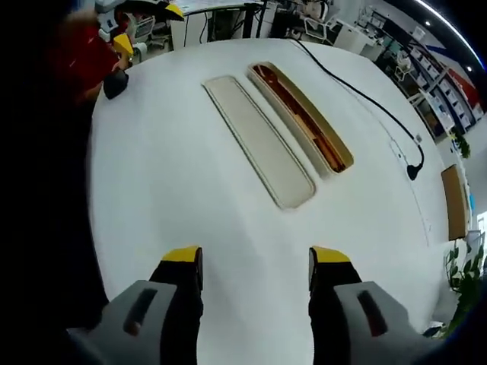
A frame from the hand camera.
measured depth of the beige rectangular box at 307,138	19.5 cm
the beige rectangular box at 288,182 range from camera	18.6 cm
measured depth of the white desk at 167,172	17.2 cm
